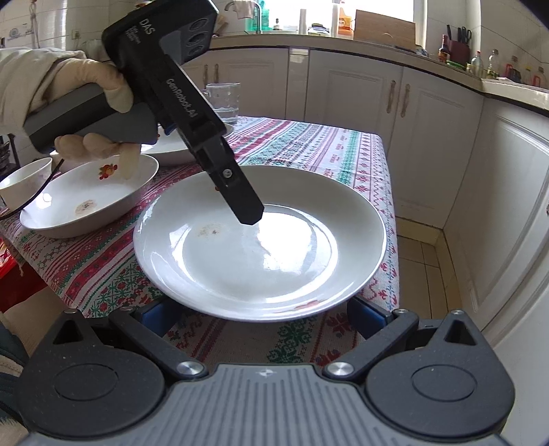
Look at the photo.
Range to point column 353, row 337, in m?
0.136 meters

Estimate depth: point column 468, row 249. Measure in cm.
74.6 centimeters

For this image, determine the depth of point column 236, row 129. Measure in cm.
51.2 centimeters

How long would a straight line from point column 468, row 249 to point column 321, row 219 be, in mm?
896 millimeters

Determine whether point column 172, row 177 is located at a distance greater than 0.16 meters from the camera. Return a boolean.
true

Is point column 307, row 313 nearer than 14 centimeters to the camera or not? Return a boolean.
true

